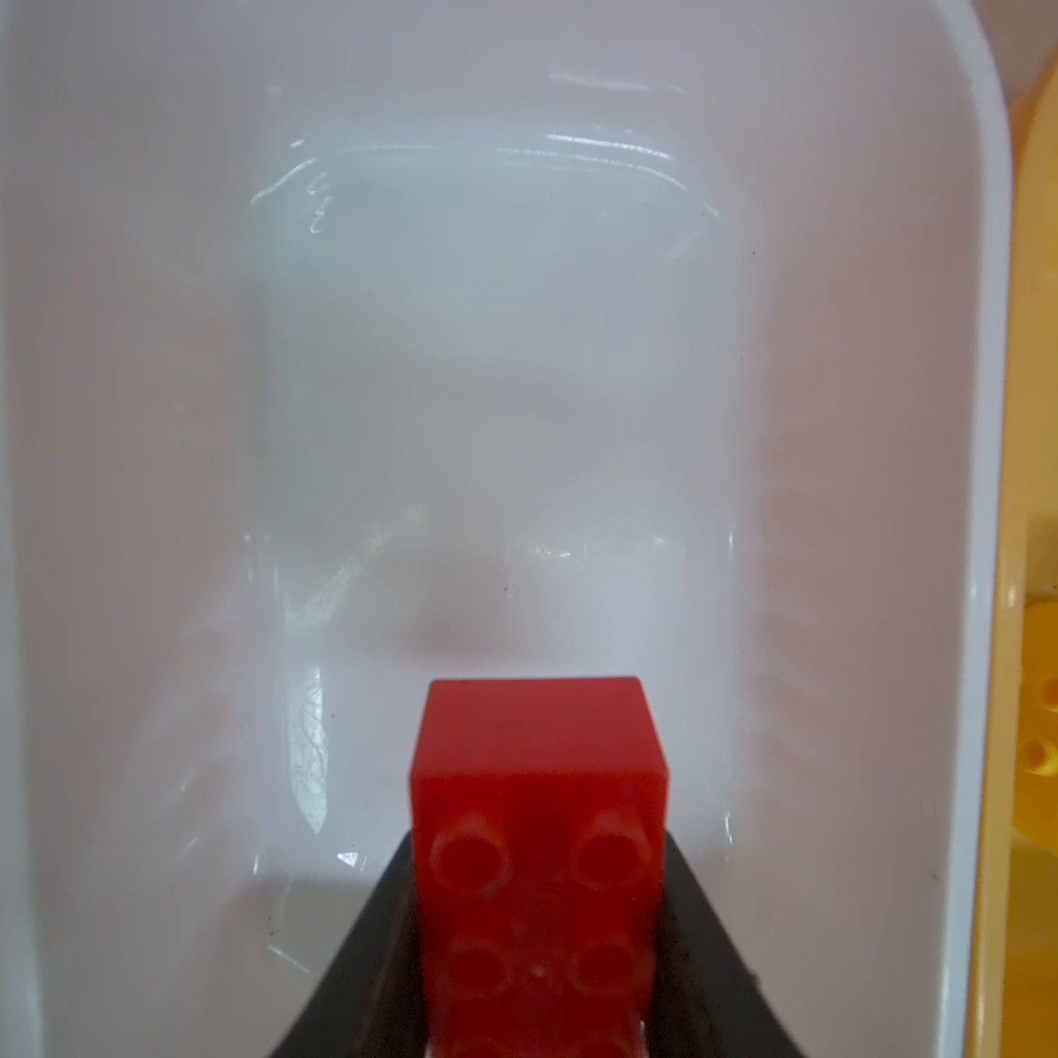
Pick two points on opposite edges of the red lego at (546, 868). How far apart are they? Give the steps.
Actual size: about 3.0 cm
Edge pixels: (415, 868), (662, 868)
Size in pixels = 662 - 415 = 247 px
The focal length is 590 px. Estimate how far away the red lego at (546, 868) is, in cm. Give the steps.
Distance = focal length * actual size / size in pixels = 590 * 3.0 / 247 = 7.2 cm
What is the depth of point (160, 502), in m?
0.122
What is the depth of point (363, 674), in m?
0.156
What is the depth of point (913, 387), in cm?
11.5
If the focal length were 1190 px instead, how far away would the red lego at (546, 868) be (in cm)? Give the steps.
Distance = focal length * actual size / size in pixels = 1190 * 3.0 / 247 = 14.5 cm
